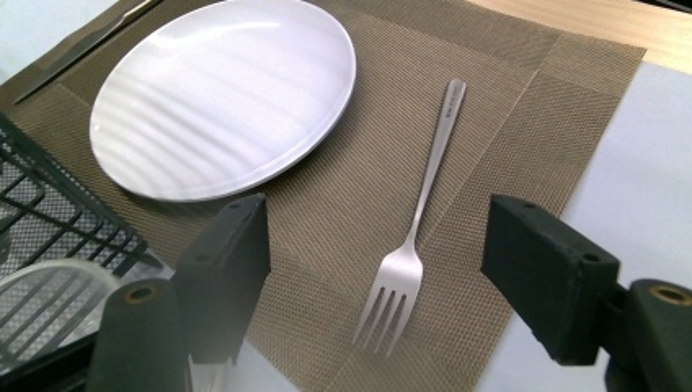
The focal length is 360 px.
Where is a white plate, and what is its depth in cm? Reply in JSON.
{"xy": [222, 100], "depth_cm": 26.8}
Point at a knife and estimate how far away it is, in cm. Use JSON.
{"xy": [95, 38], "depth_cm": 34.2}
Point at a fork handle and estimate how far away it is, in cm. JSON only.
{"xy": [457, 85], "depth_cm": 24.9}
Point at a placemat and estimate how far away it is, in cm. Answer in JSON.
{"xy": [545, 77], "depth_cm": 24.3}
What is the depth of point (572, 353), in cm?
7.3
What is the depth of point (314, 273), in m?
0.199
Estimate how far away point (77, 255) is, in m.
0.192
